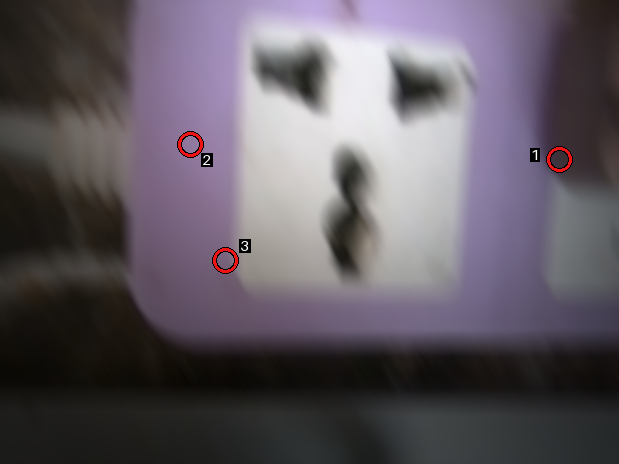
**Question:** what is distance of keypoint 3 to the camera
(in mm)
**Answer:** around 76 mm

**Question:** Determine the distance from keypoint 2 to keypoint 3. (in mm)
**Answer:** around 15 mm

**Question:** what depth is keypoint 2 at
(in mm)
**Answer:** around 74 mm

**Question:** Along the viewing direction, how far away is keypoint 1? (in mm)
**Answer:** around 84 mm

